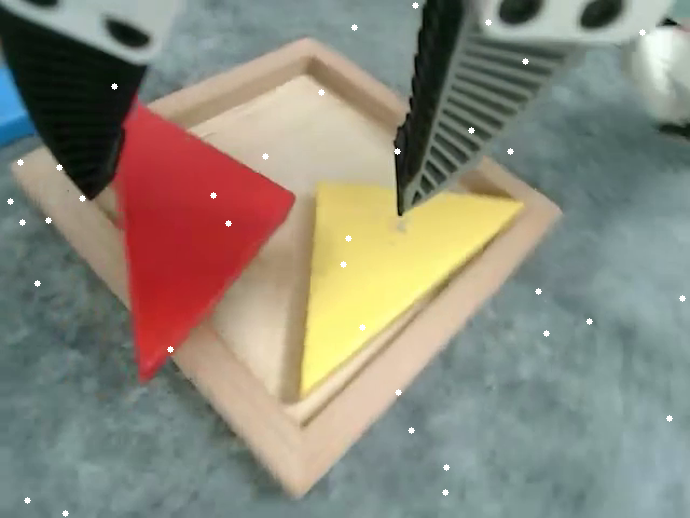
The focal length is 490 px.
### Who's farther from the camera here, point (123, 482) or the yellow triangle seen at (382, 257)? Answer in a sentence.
I think the yellow triangle seen at (382, 257).

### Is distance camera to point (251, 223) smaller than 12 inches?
Yes.

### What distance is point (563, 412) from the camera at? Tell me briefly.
5.5 inches, roughly.

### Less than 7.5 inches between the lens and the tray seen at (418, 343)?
Yes.

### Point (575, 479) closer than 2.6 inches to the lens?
No.

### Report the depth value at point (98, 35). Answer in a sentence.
I'd say 2.8 inches.

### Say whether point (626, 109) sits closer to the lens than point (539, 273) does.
No.

